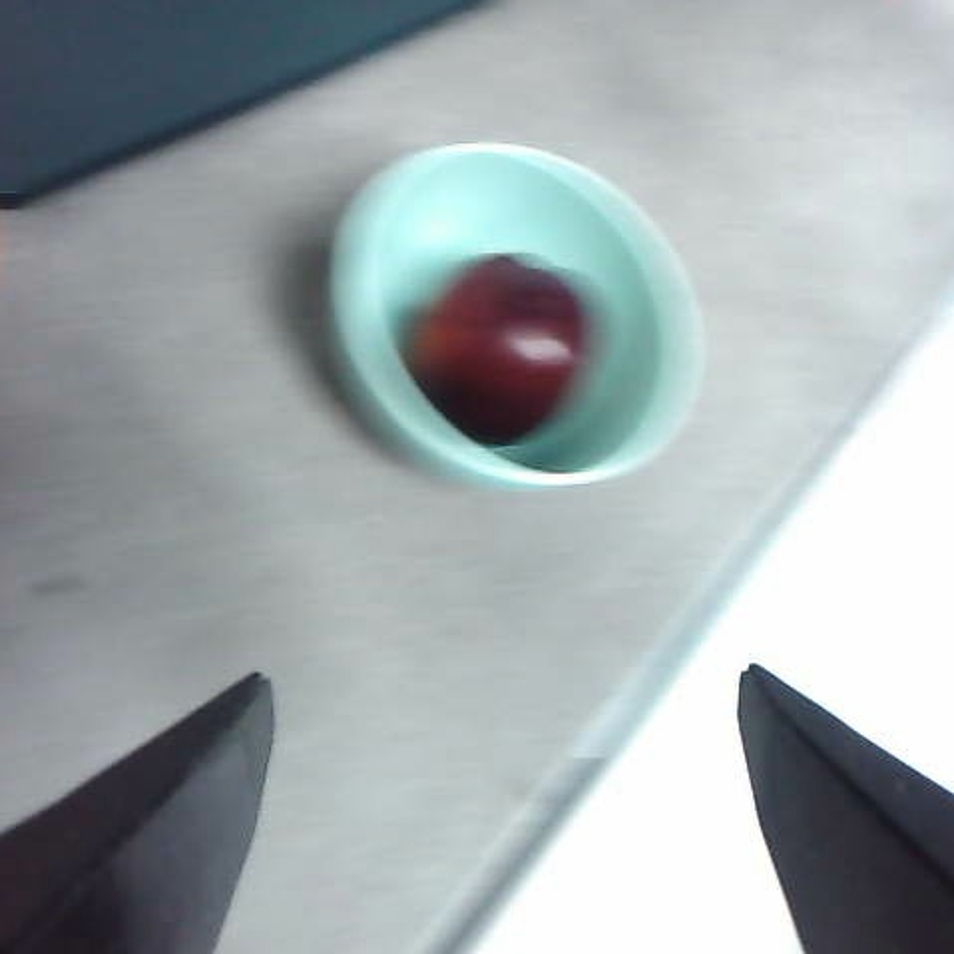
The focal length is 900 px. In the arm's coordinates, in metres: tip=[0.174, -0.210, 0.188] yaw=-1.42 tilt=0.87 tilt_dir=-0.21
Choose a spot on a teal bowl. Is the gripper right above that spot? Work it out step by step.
Teal bowl: at (451, 206)
Where the gripper would land: (290, 806)
Error right in the image: about 0.027 m
Error up in the image: about 0.194 m
Image right, in the arm's axes = (cos(yaw), sin(yaw)) = (cos(-1.42), sin(-1.42)) = (0.150, -0.989)
Image up, in the arm's axes = (-sin(yaw), cos(yaw)) = (0.989, 0.150)
Move = error right * image right + error up * image up = 0.027 * (0.150, -0.989) + 0.194 * (0.989, 0.150) = (0.196, 0.002) m
Goal = tip + move = (0.174, -0.210) + (0.196, 0.002) = (0.370, -0.208) m
Distance to move = sqrt(0.196^2 + 0.002^2) = 0.196 m
Lined up (within 0.02 m)? 0.196 >= 0.02, so no
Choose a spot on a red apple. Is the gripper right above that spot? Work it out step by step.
Red apple: at (496, 351)
Where the gripper would land: (290, 806)
Error right in the image: about 0.040 m
Error up in the image: about 0.130 m
Image right, in the arm's axes = (cos(yaw), sin(yaw)) = (cos(-1.42), sin(-1.42)) = (0.150, -0.989)
Image up, in the arm's axes = (-sin(yaw), cos(yaw)) = (0.989, 0.150)
Move = error right * image right + error up * image up = 0.040 * (0.150, -0.989) + 0.130 * (0.989, 0.150) = (0.135, -0.020) m
Goal = tip + move = (0.174, -0.210) + (0.135, -0.020) = (0.309, -0.230) m
Distance to move = sqrt(0.135^2 + (-0.020)^2) = 0.136 m
Lined up (within 0.02 m)? 0.136 >= 0.02, so no
